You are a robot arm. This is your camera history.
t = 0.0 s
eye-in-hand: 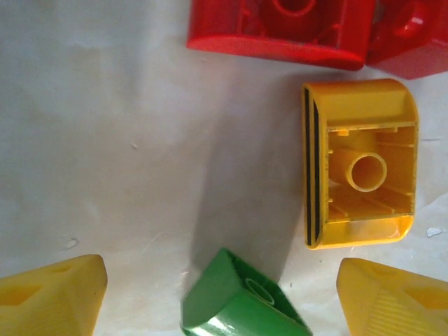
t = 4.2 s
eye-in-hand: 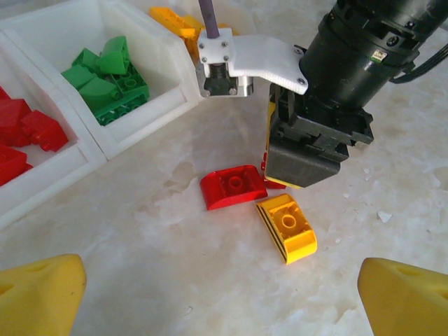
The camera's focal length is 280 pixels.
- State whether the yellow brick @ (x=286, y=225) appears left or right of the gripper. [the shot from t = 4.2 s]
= right
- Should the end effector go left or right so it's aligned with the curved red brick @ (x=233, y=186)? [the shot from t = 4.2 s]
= right
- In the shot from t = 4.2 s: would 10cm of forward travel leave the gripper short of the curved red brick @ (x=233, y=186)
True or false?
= True.
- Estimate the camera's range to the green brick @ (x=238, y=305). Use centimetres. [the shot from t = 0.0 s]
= 8.7
